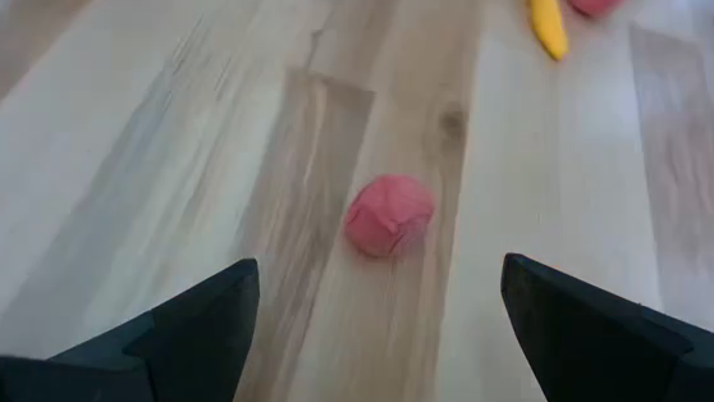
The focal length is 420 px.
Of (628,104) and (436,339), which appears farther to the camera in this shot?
(628,104)

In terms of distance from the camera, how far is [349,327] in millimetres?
137

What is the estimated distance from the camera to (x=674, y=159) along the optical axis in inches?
8.10

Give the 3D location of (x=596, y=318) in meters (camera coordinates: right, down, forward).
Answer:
(0.042, 0.020, 0.073)

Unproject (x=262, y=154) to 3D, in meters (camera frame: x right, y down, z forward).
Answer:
(-0.037, -0.018, 0.159)

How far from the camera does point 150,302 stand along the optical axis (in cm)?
12.7

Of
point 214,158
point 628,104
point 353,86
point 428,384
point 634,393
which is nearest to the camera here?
point 634,393

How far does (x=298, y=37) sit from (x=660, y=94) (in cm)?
19.4

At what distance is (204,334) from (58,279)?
0.08m

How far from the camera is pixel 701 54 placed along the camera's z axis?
0.25 metres

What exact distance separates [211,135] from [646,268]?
0.601 feet

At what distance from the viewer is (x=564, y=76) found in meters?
0.22

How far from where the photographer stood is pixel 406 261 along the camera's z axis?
15.2 cm

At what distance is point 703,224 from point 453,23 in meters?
0.15

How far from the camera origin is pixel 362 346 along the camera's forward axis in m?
0.14

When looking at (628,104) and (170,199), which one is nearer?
(170,199)

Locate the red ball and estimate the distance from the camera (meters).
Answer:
[389,215], 0.135 meters

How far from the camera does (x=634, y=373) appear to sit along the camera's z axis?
6.6 cm
